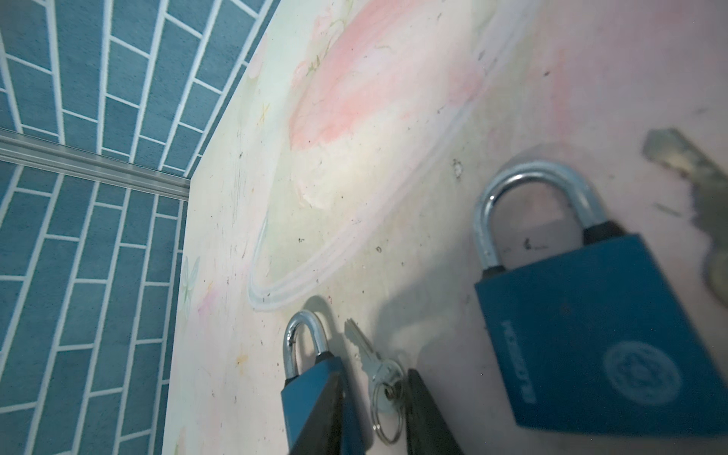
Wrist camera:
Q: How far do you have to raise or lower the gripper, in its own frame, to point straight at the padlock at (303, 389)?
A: down 0.021 m
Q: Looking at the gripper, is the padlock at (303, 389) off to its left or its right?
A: left
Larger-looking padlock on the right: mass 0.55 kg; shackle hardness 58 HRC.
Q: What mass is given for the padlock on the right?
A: The padlock on the right is given a mass of 0.55 kg.
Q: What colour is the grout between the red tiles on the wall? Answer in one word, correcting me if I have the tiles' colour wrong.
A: Blue
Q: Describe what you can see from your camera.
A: I see two blue padlocks with silver shackles lying on a pale surface smeared with pink and white marks. There is a key on a ring beside one padlock, and another blurry key at the right edge. A wall of blue-grey brick-shaped tiles with light grout is on the left, and dark gripper tips show at the bottom.
